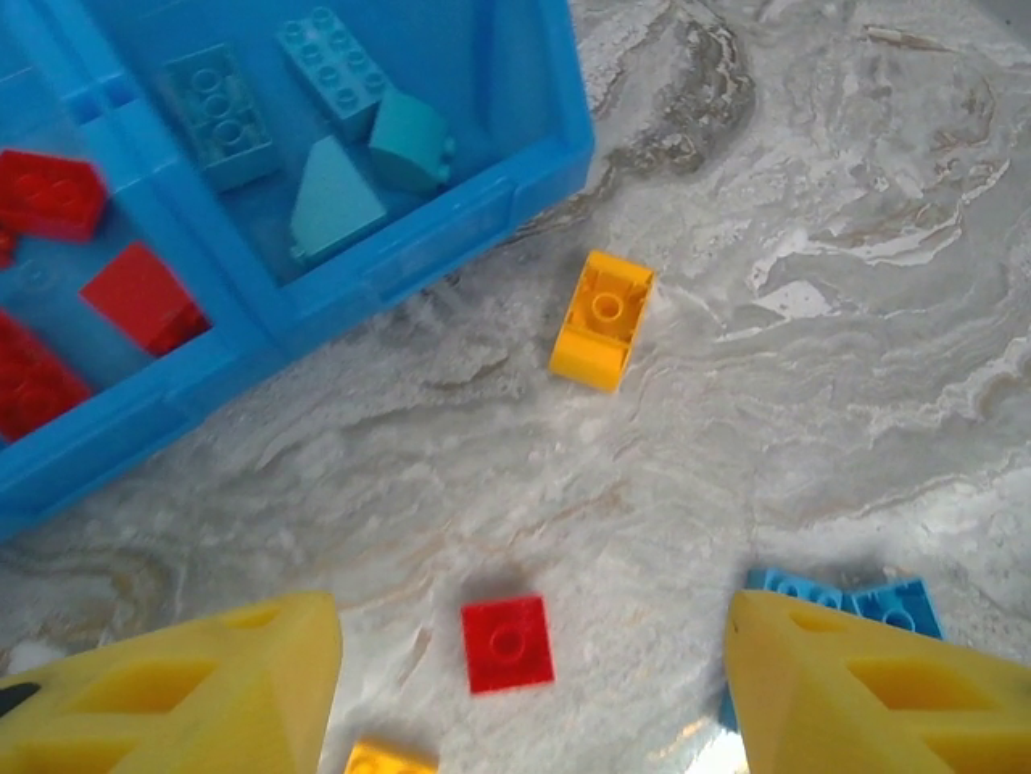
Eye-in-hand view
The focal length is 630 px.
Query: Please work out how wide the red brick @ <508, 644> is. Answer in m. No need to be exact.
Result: about 0.03 m
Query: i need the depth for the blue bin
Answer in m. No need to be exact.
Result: about 0.26 m
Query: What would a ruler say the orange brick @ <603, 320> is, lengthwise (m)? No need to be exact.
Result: about 0.06 m
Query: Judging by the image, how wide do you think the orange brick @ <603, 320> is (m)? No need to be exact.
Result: about 0.03 m
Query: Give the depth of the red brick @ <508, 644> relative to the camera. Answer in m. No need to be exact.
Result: about 0.24 m
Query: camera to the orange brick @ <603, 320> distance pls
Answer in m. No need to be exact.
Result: about 0.27 m
